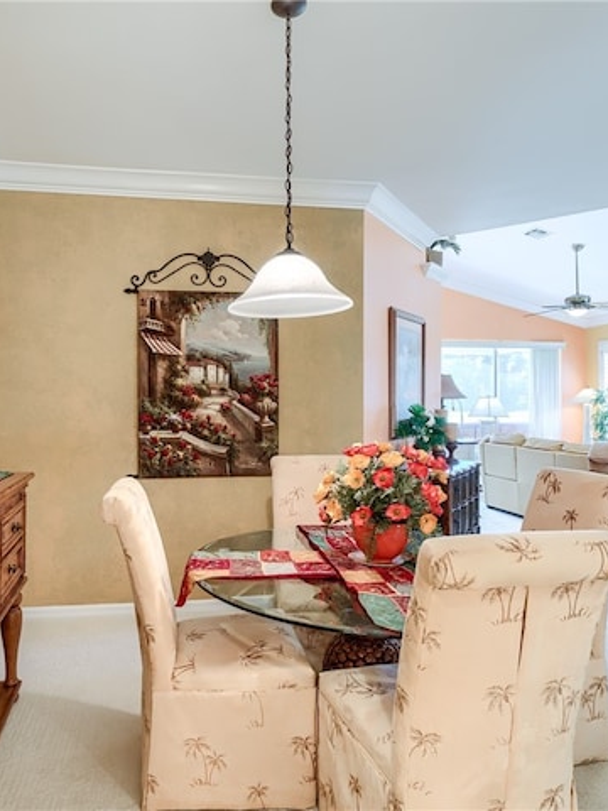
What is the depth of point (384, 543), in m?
1.896
